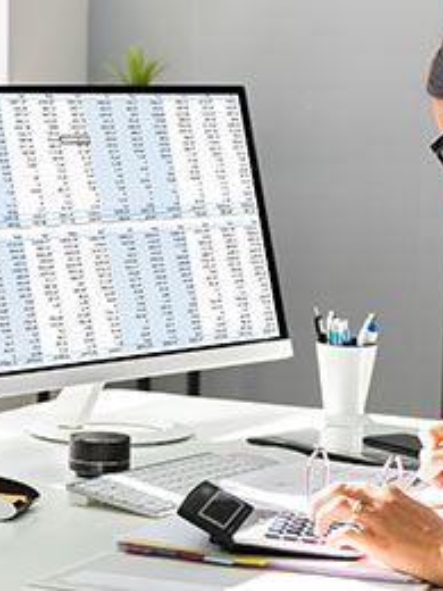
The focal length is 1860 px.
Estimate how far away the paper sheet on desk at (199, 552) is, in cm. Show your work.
Opposite edges: (115, 545), (425, 585)
True size ≈ 29.1 cm
Size in pixels = √((425 - 115)² + (585 - 545)²) = 313 px
Distance from the camera = focal length · true size / size in pixels = 1860 · 29.1 / 313 = 172.9 cm
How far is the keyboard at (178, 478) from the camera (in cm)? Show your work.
Opposite edges: (74, 502), (273, 459)
True size ≈ 22.3 cm
Size in pixels = √((273 - 74)² + (502 - 459)²) = 204 px
Distance from the camera = focal length · true size / size in pixels = 1860 · 22.3 / 204 = 203.3 cm
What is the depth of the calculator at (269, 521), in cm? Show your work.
Opposite edges: (183, 498), (362, 557)
True size ≈ 17.7 cm
Size in pixels = √((362 - 183)² + (557 - 498)²) = 188 px
Distance from the camera = focal length · true size / size in pixels = 1860 · 17.7 / 188 = 175.1 cm
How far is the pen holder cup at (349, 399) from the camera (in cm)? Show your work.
Opposite edges: (346, 345), (342, 454)
True size ≈ 13.9 cm
Size in pixels = √((346 - 342)² + (454 - 345)²) = 109 px
Distance from the camera = focal length · true size / size in pixels = 1860 · 13.9 / 109 = 237.2 cm
